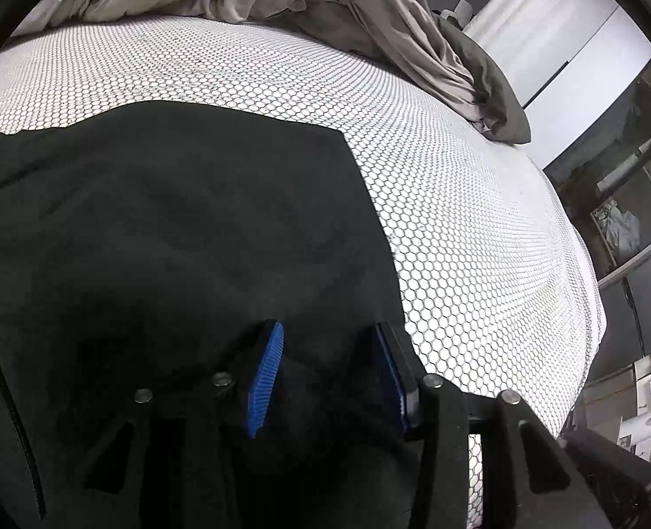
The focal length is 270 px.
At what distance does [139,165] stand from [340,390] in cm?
17.5

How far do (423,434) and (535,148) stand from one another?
2.644m

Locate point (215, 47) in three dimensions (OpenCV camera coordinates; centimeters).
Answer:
(-16.0, -31.7, 26.9)

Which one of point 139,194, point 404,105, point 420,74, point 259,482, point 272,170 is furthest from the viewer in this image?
point 420,74

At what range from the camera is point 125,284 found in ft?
0.328

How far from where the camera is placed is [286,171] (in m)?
0.178

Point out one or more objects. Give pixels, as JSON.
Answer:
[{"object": "crumpled grey blanket", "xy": [377, 31]}, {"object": "white honeycomb-mesh mattress", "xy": [465, 228]}]

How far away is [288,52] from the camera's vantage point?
1.115ft

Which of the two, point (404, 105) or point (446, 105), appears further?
point (446, 105)

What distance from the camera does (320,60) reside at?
0.369 metres

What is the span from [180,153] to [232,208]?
0.056 m

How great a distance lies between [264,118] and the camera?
0.199 metres

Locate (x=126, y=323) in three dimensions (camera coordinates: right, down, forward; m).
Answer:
(-0.089, 0.027, 0.094)

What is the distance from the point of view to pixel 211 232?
13.4 cm

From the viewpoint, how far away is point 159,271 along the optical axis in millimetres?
111

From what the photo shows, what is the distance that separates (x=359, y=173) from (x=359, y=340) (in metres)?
0.148

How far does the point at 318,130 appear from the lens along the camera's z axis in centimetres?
22.6

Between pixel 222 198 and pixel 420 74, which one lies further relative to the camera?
pixel 420 74
